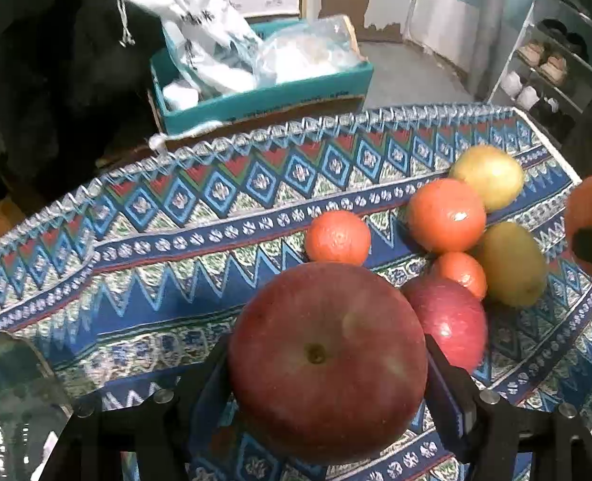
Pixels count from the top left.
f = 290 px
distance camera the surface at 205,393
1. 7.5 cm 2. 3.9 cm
1
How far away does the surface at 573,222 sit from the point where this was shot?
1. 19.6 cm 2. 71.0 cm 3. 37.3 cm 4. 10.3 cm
4
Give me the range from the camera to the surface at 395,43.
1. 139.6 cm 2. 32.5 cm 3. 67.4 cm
1
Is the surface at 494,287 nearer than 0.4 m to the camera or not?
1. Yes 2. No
1
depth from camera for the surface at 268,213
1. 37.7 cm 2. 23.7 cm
2
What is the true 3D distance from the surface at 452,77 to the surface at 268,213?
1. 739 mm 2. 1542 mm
2
